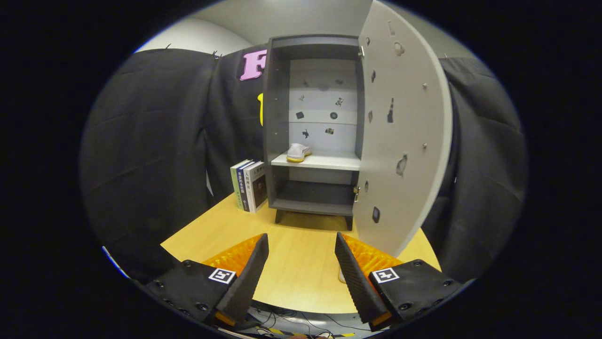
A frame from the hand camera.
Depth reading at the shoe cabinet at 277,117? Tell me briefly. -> The shoe cabinet at 277,117 sits 57.7 cm from the camera.
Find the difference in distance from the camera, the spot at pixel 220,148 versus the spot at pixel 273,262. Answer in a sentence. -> Seen from the camera, the spot at pixel 220,148 lies further off than the spot at pixel 273,262 by about 48.5 cm.
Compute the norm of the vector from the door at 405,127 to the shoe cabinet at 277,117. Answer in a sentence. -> The estimated distance from the shoe cabinet at 277,117 to the door at 405,127 is 49.9 cm.
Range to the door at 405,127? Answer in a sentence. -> In camera coordinates, the door at 405,127 has a depth of 19.7 cm.
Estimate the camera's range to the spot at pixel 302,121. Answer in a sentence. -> From where the picture was taken, the spot at pixel 302,121 is about 73.9 cm away.
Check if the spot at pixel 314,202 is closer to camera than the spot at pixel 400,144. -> No
